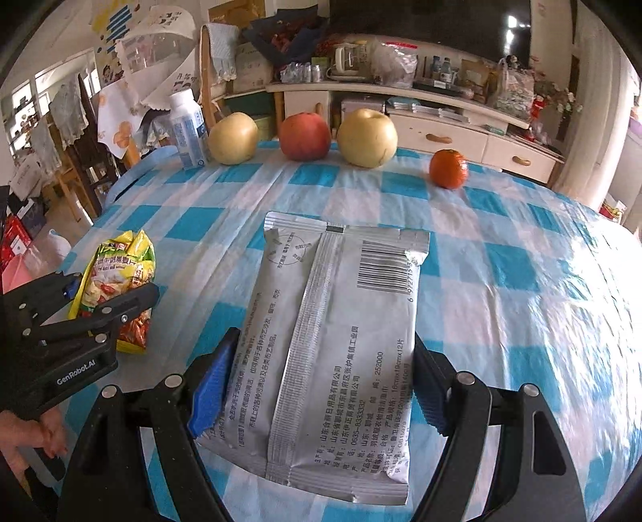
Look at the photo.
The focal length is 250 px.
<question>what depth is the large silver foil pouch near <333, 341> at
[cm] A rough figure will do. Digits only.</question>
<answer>9</answer>
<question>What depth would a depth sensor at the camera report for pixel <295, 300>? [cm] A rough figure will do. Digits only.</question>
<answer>10</answer>
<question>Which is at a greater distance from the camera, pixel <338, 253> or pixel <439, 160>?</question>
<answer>pixel <439, 160></answer>
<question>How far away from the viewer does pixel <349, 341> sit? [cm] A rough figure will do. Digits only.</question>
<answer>9</answer>
